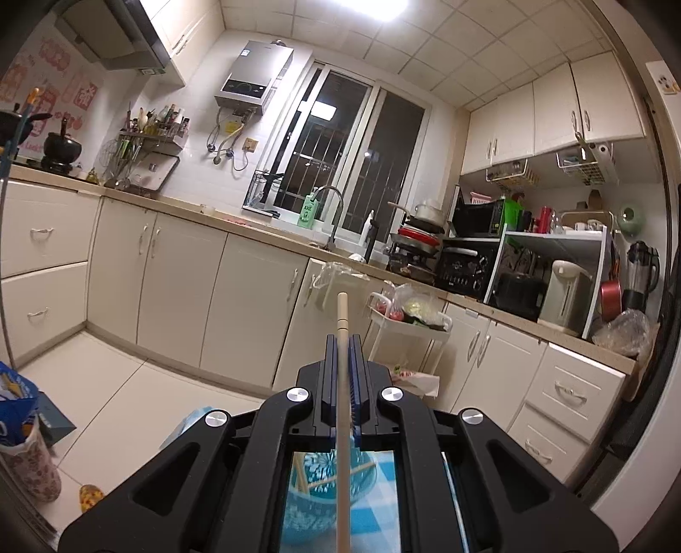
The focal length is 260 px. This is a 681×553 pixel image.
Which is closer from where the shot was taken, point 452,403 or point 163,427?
point 163,427

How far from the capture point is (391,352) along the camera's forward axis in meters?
1.28

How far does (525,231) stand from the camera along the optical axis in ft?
3.70

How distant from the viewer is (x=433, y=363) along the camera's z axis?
1159mm

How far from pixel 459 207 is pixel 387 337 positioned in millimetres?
967

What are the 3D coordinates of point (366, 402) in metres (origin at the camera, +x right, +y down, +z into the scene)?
(0.009, 0.039, 0.074)

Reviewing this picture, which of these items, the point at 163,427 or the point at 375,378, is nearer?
the point at 375,378

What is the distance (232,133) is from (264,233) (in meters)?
0.92

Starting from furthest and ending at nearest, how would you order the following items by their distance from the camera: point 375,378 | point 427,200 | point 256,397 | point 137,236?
point 427,200
point 256,397
point 137,236
point 375,378

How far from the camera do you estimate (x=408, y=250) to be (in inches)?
64.12

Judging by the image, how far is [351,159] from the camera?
1.80 m

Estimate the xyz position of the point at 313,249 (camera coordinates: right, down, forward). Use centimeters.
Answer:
(-10.9, -11.8, 115.2)

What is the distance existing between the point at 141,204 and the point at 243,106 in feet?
3.06

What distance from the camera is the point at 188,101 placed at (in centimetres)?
133.4

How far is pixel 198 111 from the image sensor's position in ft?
4.50

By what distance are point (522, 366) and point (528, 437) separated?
0.896 feet

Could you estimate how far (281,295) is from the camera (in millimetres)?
1145
